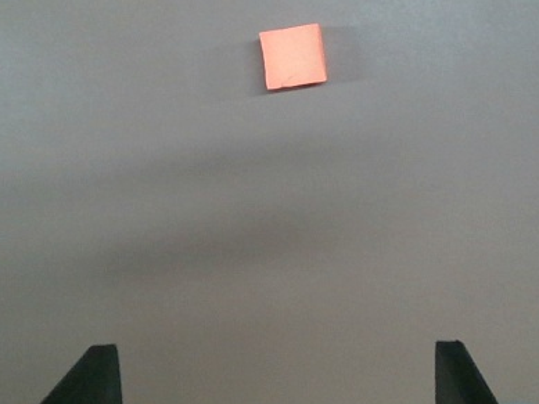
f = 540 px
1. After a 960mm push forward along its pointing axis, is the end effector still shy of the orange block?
no
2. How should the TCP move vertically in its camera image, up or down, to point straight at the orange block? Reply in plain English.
In my own camera frame, to point at the orange block I have to go up.
